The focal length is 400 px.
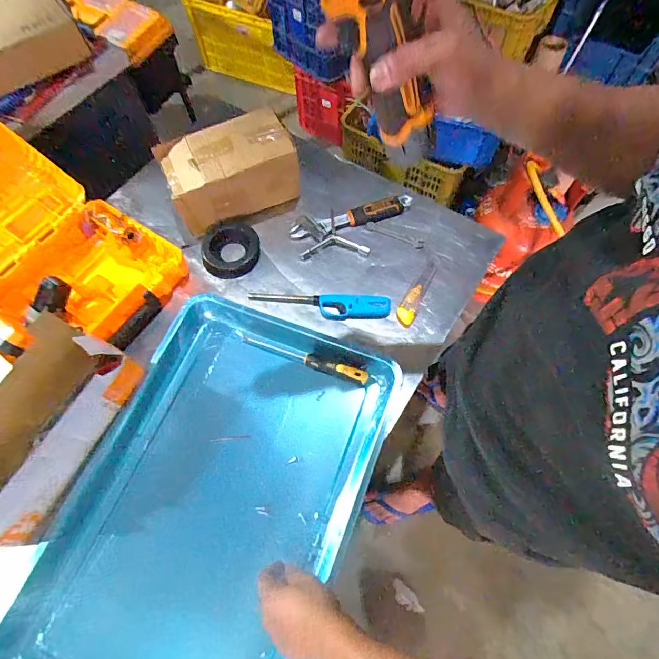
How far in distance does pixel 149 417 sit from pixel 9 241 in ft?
1.480

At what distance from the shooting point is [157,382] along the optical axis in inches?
26.23

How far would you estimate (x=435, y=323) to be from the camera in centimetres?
72.4

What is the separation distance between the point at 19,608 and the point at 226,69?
2.247 meters

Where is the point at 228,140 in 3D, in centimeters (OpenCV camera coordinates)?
(-18.6, -34.9, 74.7)

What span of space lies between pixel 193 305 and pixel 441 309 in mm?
441

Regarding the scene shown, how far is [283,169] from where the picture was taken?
0.766m

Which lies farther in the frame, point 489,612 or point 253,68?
point 253,68

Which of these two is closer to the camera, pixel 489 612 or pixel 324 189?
pixel 324 189

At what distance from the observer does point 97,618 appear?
1.807 feet

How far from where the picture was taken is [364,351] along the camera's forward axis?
66.6 cm

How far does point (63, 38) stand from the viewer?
2.692 ft

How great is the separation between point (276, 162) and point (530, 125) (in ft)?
1.577

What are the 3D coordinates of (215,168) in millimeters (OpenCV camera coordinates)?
(-205, -291, 730)

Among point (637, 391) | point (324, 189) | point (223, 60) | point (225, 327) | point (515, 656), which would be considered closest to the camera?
point (637, 391)

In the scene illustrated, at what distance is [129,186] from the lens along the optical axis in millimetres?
885

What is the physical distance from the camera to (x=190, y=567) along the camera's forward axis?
0.603 metres

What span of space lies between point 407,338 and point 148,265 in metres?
0.502

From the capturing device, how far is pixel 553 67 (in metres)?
0.341

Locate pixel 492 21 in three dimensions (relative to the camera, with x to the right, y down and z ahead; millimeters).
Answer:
(125, -236, 310)

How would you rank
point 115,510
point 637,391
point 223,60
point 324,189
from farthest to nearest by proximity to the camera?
point 223,60 > point 324,189 > point 115,510 > point 637,391

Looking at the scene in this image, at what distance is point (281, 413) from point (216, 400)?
0.374 feet

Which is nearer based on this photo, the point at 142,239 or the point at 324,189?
the point at 142,239
